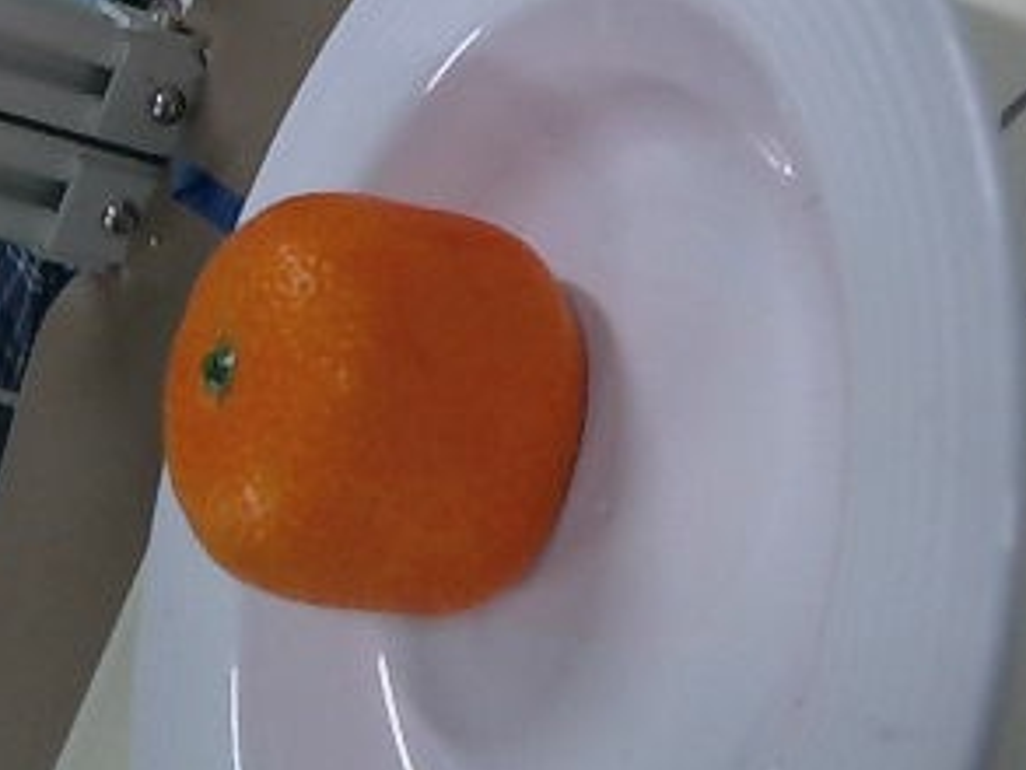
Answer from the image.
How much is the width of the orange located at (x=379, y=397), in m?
Around 0.064 m across.

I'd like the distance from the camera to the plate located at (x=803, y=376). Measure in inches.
Maybe 8.6 in.

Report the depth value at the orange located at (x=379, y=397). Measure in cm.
The orange located at (x=379, y=397) sits about 23.1 cm away.

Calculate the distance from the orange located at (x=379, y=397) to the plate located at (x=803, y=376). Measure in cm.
Estimated: 6.0 cm.

